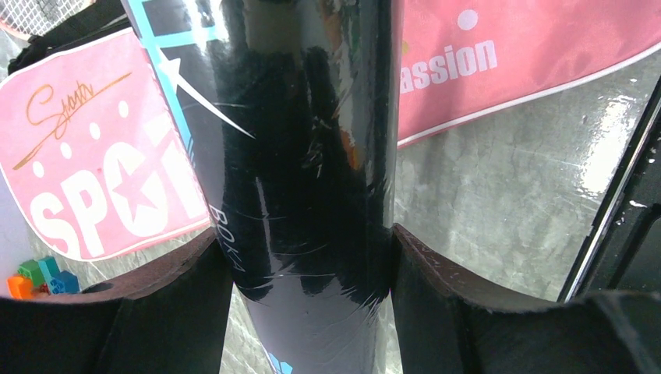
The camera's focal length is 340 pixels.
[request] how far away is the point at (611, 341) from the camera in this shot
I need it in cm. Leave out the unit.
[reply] 4
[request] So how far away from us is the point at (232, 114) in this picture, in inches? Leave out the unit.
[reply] 3
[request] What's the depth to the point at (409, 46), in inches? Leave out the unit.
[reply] 8
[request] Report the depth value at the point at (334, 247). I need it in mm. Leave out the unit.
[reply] 94
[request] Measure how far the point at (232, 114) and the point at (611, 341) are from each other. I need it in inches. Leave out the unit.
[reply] 3
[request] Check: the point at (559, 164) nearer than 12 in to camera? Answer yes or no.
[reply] Yes.
